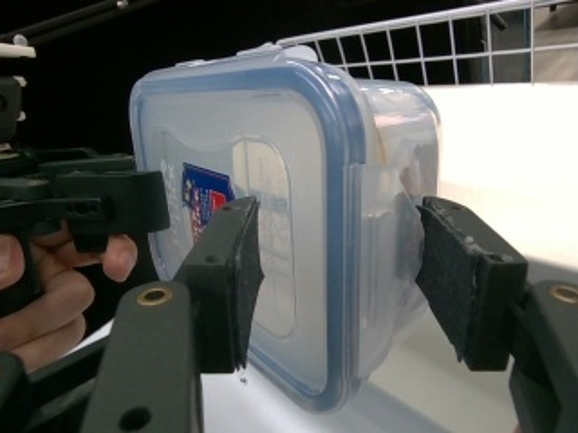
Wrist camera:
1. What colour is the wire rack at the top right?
White
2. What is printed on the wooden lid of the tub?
The lid is plastic, not wooden
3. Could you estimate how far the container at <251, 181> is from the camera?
Looks like 11 centimeters.
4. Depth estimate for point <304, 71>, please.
Looks like 8 centimeters.
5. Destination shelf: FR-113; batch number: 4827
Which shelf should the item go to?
The item should go to shelf FR-113.
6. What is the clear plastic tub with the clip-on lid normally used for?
Storing food
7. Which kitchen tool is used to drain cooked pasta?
A colander
